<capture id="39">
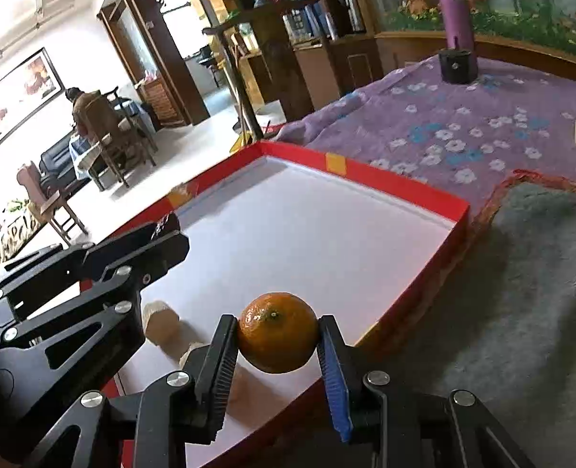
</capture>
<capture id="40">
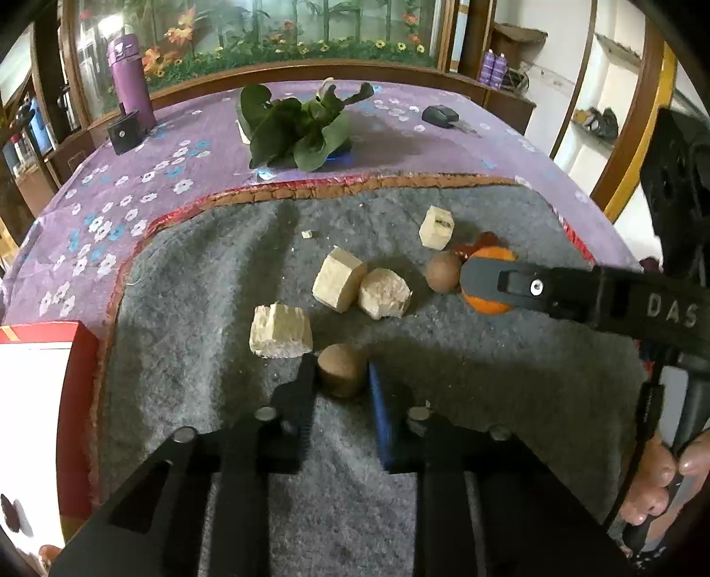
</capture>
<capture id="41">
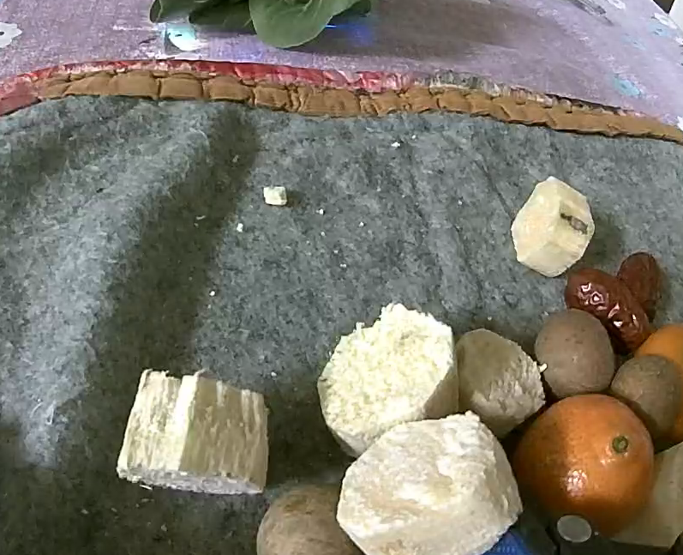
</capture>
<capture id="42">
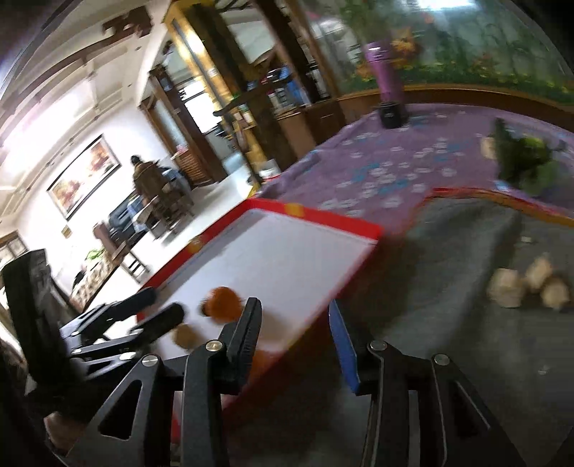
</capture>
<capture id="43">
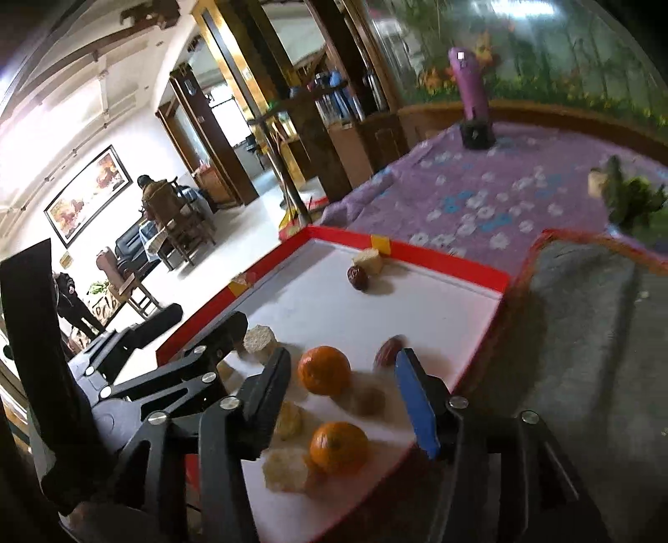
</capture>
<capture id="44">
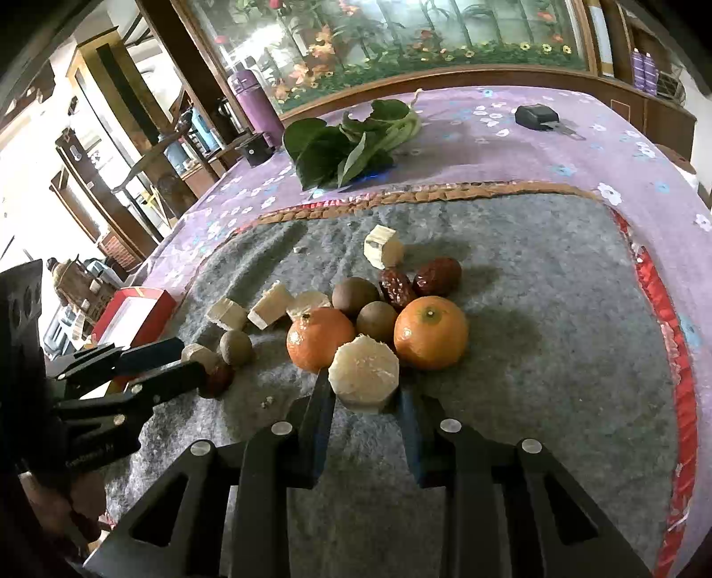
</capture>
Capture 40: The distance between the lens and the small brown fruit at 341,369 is 0.4 ft.
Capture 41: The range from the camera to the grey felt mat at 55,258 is 0.4 ft.
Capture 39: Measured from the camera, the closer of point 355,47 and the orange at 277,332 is the orange at 277,332.
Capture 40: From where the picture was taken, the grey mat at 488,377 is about 0.4 ft away.
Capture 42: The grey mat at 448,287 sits 0.5 ft from the camera.
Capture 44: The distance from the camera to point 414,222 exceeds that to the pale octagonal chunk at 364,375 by 0.3 ft.
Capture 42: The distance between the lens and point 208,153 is 11.2 ft.
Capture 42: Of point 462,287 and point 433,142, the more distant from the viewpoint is point 433,142.
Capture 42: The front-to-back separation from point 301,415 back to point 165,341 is 0.3 ft.
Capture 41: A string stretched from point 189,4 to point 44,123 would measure 0.3 ft.
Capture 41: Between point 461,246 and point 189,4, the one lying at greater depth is point 189,4.
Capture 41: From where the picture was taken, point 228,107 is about 0.5 ft away.
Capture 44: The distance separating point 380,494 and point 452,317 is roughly 0.3 ft.
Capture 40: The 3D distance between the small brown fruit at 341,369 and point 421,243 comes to 0.4 ft.
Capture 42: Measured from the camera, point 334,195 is 1.1 ft away.
